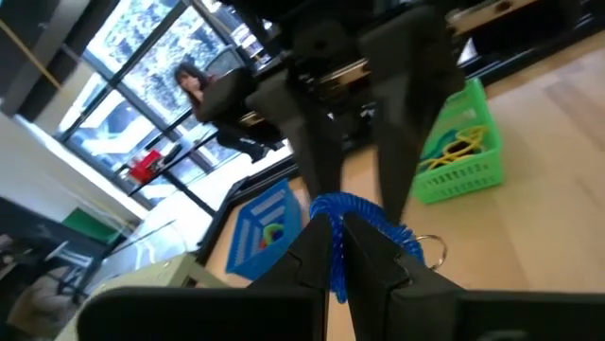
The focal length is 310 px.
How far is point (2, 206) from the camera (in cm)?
338.0
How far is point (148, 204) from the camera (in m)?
4.345
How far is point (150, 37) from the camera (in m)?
3.143
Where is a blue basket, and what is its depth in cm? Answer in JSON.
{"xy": [274, 207], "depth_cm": 54.9}
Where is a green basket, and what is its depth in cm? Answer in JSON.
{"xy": [474, 173], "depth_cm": 31.2}
